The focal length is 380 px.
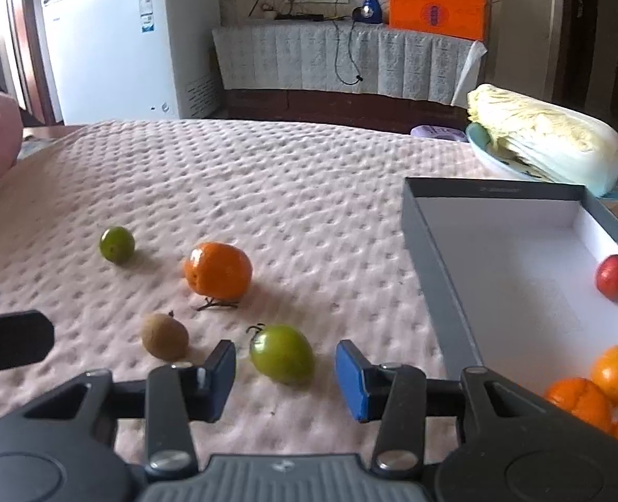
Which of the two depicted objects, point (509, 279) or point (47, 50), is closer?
point (509, 279)

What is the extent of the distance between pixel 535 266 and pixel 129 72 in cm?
190.0

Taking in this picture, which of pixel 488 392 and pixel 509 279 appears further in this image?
pixel 509 279

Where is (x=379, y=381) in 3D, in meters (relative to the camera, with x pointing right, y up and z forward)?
(0.019, -0.034, 0.097)

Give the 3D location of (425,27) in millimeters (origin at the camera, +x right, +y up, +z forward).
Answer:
(508, 943, 1392)

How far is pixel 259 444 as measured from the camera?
0.522 feet

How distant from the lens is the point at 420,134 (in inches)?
61.21

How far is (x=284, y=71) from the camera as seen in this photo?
166.6 centimetres

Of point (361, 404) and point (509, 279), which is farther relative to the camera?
point (509, 279)

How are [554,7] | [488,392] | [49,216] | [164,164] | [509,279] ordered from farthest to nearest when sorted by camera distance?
[554,7] > [164,164] > [49,216] > [509,279] > [488,392]

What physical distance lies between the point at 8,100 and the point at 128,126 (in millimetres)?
198

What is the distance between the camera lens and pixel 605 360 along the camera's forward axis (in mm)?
153

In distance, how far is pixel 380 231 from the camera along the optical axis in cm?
29.4

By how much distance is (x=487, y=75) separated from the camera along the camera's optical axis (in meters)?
1.73

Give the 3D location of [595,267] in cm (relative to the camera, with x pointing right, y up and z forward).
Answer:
(23.5, -1.3, 25.2)

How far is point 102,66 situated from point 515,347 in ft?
6.72

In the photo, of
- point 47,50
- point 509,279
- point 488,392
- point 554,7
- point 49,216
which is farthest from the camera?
point 47,50

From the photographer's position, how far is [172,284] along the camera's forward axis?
9.72 inches

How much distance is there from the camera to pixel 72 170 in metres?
0.40

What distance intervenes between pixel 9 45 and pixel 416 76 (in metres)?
2.25

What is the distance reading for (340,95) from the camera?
165.4 cm

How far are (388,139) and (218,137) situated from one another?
206mm

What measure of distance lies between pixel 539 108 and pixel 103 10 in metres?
1.89
